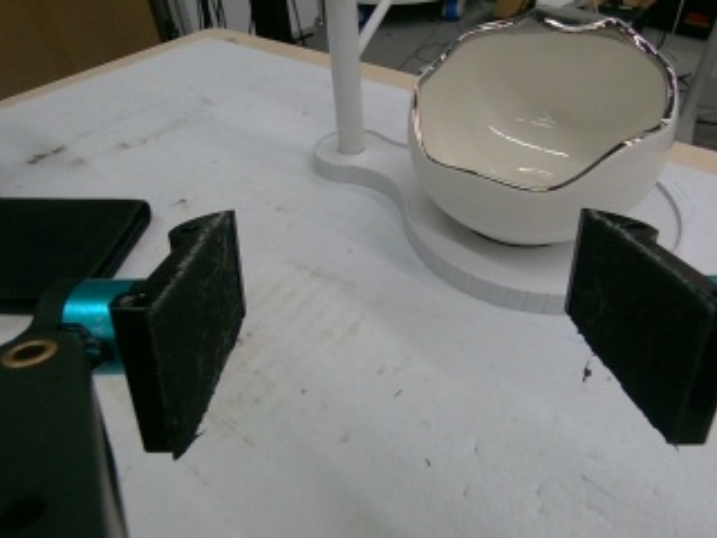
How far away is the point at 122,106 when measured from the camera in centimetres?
49.2

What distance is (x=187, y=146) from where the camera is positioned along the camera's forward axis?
0.419 m

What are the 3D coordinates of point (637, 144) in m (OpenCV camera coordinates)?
(0.120, -0.054, 0.206)

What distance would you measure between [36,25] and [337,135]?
5.405 feet

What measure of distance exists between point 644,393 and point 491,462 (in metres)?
0.123

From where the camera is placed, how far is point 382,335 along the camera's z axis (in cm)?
25.1

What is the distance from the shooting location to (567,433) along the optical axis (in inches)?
8.05

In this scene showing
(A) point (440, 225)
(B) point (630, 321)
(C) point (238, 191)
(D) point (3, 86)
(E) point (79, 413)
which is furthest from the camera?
(D) point (3, 86)

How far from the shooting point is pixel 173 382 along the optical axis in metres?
0.079

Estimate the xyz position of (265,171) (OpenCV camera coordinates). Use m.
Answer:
(-0.072, -0.076, 0.379)

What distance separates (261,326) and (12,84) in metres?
1.781

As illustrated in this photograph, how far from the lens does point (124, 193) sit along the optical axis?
37.0 centimetres

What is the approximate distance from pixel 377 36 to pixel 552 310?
8.747ft

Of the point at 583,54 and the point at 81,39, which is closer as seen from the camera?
the point at 583,54

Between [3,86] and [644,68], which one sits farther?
[3,86]

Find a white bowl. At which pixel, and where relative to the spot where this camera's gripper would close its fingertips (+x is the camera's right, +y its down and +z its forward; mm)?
(545,146), offset (105, -82, 185)

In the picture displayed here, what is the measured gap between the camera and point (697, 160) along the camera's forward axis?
0.370m

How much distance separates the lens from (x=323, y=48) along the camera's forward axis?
96.32 inches
